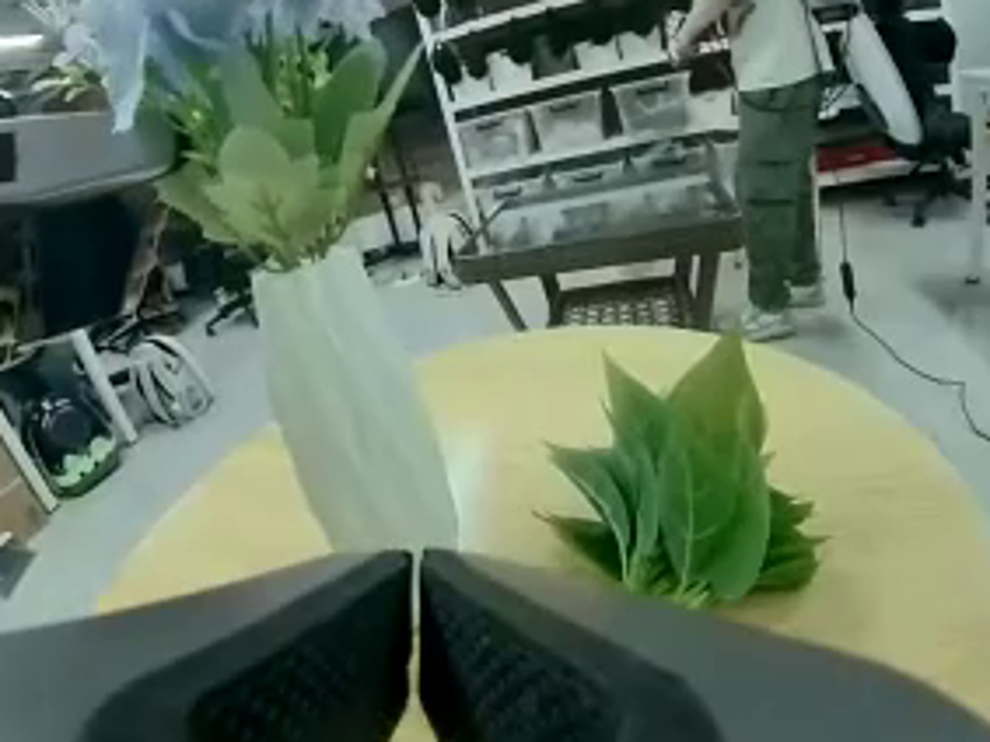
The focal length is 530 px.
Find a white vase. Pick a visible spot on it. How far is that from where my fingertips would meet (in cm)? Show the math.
Where the fingertips would meet: pixel (393, 544), depth: about 10.7 cm
White vase: pixel (344, 386), depth: about 21.0 cm
Forward = object depth - fingertip depth = 21.0 - 10.7 = 10.3 cm
Right of the fingertips: about -2.6 cm
Down from the fingertips: about -1.6 cm
Distance = sqrt(forward^2 + right^2 + down^2) = sqrt(10.3^2 + (-2.6)^2 + (-1.6)^2) = 10.7 cm
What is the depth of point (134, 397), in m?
2.750
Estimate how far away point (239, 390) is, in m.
2.602
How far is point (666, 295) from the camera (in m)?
1.459
